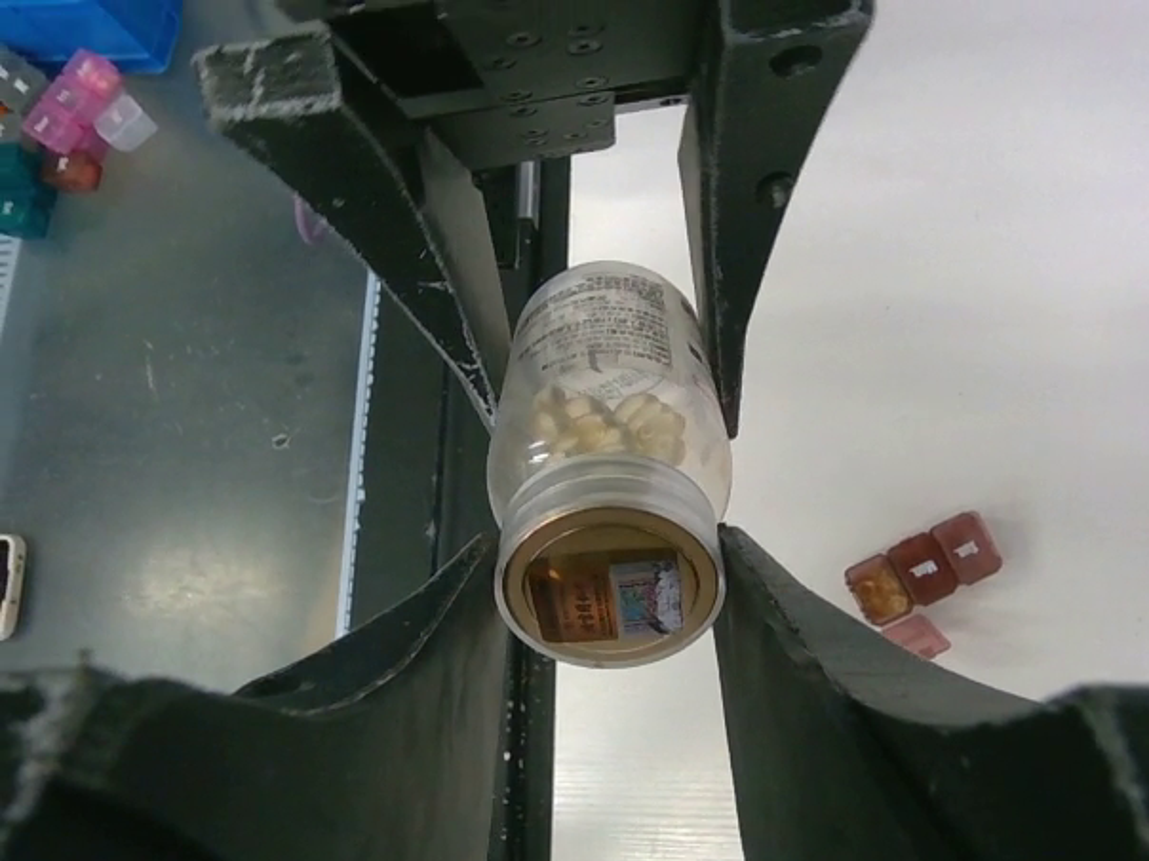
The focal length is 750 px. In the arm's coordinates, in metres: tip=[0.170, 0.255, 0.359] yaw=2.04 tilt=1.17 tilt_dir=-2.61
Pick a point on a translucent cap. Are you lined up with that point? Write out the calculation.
Translucent cap: at (609, 580)
Going straight down, the gripper lands at: (611, 545)
Offset right in the picture: about 0.002 m
Offset up in the picture: about -0.009 m
Picture right, in the arm's axes = (cos(yaw), sin(yaw)) = (cos(2.04), sin(2.04)) = (-0.452, 0.892)
Picture up, in the arm's axes = (-sin(yaw), cos(yaw)) = (-0.892, -0.452)
Move = offset right * picture right + offset up * picture up = 0.002 * (-0.452, 0.892) + (-0.009) * (-0.892, -0.452) = (0.007, 0.006) m
Target = tip + move = (0.170, 0.255) + (0.007, 0.006) = (0.177, 0.261) m
Distance to move = sqrt(0.007^2 + 0.006^2) = 0.009 m
Lined up (within 0.02 m)? 0.009 < 0.02, so yes
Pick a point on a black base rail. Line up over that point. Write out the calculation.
Black base rail: at (430, 476)
Going straight down, the gripper lands at: (611, 545)
Offset right in the picture: about -0.182 m
Offset up in the picture: about 0.108 m
Picture right, in the arm's axes = (cos(yaw), sin(yaw)) = (cos(2.04), sin(2.04)) = (-0.452, 0.892)
Picture up, in the arm's axes = (-sin(yaw), cos(yaw)) = (-0.892, -0.452)
Move = offset right * picture right + offset up * picture up = -0.182 * (-0.452, 0.892) + 0.108 * (-0.892, -0.452) = (-0.014, -0.211) m
Target = tip + move = (0.170, 0.255) + (-0.014, -0.211) = (0.156, 0.044) m
Distance to move = sqrt((-0.014)^2 + (-0.211)^2) = 0.211 m
Lined up already (within 0.02 m)? 0.211 >= 0.02, so no
